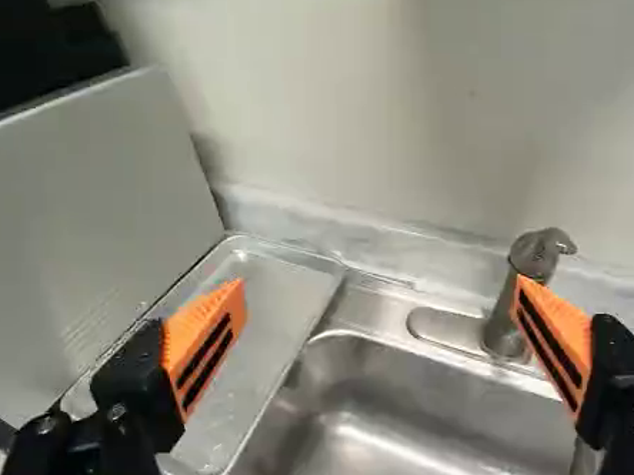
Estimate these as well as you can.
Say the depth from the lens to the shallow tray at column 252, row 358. 0.493 m
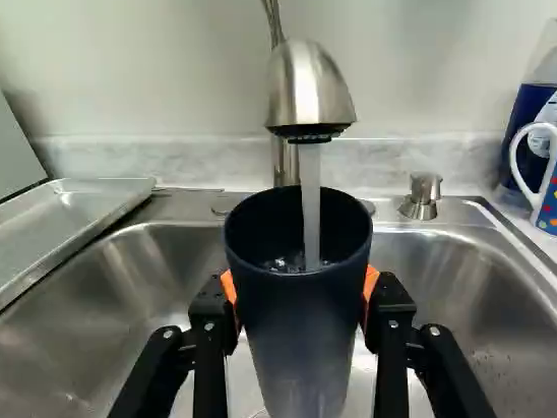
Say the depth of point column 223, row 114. 0.448 m
